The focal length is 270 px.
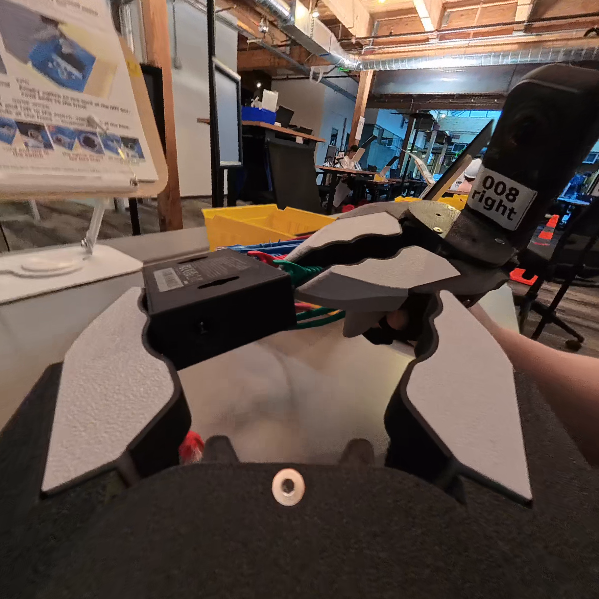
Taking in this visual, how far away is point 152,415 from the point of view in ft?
0.209

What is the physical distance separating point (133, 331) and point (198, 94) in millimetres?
6116

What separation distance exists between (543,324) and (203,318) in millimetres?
2298

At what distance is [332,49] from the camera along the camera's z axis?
4.712 metres

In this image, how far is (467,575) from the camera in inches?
1.63

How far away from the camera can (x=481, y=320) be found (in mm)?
238

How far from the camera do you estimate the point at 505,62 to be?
4.276m

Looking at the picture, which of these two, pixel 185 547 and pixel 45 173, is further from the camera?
pixel 45 173

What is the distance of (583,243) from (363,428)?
2.110m

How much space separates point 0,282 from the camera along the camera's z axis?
0.354 meters

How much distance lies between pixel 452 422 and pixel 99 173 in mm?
470

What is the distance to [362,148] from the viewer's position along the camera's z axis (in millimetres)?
4456

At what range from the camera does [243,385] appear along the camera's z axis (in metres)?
0.261

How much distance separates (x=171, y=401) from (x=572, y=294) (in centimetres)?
399.9

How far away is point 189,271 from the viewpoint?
0.410 ft

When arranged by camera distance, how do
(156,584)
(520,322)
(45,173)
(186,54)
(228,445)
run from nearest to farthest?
(156,584)
(228,445)
(45,173)
(520,322)
(186,54)

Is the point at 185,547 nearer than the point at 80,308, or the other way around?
the point at 185,547

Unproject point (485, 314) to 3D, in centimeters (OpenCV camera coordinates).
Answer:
(16.2, 1.3, 24.4)

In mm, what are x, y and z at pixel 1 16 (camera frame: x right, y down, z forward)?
(-331, -314, 287)

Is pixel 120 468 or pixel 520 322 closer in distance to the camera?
pixel 120 468

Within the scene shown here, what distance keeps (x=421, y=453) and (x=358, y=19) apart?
6.811 meters

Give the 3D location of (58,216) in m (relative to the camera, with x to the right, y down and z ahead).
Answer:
(-2.923, -1.005, 3.180)

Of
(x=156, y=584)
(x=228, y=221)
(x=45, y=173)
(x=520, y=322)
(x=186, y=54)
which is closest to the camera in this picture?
(x=156, y=584)
